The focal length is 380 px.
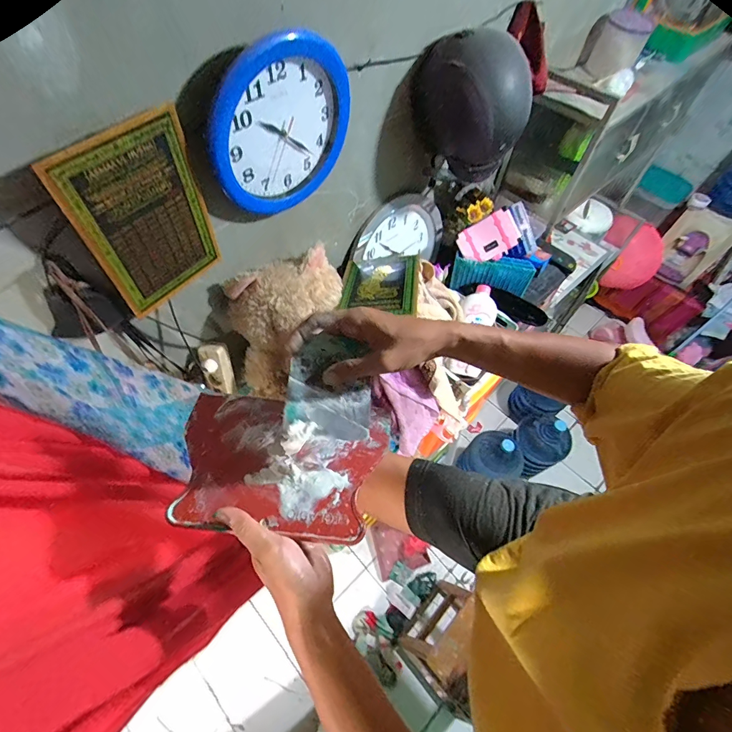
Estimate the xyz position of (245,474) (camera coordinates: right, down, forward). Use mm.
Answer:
(-117, 106, 368)

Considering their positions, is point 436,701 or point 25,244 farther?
point 436,701

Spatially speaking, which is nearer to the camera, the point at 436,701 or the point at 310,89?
the point at 310,89

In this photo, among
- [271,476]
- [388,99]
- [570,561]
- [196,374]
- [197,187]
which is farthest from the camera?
[196,374]

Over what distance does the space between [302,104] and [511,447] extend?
164.6cm

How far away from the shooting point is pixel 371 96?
2.659 feet

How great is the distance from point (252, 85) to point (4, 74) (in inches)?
11.44

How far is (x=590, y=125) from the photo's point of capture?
44.75 inches

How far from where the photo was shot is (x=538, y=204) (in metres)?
1.48

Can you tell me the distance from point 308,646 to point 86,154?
0.60m

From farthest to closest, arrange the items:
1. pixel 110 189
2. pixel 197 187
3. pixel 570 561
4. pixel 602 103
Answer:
pixel 602 103
pixel 197 187
pixel 110 189
pixel 570 561

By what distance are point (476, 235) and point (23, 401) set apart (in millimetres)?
1127

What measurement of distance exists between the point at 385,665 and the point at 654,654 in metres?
1.89

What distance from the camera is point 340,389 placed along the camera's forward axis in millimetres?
363

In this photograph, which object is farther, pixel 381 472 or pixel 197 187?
pixel 197 187

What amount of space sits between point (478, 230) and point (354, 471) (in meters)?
1.01

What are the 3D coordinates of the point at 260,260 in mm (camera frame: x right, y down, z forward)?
(-233, -235, 837)

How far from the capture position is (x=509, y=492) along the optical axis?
535 mm

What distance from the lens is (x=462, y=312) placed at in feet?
3.38

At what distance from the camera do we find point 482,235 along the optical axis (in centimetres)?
116.2

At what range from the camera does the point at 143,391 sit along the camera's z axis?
0.56 m

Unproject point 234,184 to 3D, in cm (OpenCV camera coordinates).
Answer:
(-22.9, -31.5, 65.5)

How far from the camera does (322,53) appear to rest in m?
0.59
